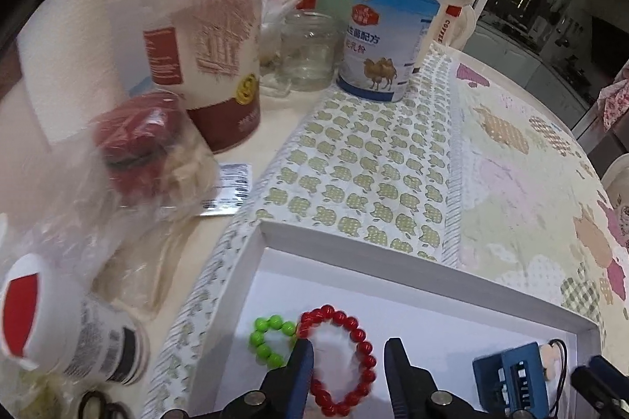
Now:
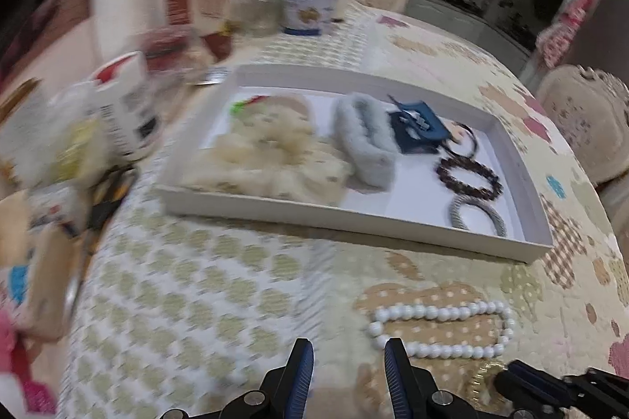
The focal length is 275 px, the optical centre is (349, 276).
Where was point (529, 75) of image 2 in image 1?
[583, 130]
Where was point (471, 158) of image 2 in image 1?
[552, 399]
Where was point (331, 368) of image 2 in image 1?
out of view
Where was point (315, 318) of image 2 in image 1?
out of view
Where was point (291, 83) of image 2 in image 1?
[350, 263]
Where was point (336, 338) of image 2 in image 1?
out of view
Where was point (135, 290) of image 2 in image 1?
out of view
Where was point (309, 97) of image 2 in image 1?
[379, 302]
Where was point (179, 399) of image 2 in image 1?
out of view
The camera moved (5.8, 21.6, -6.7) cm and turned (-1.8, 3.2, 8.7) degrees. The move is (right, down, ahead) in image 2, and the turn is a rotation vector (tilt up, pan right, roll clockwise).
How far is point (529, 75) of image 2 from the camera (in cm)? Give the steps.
In image 1: (583, 130)
Lens distortion: too large to triangulate
Depth by eye ≈ 134.2 cm
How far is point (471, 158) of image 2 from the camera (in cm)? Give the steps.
In image 1: (552, 399)
Lens distortion: too large to triangulate
Depth by eye ≈ 27.1 cm
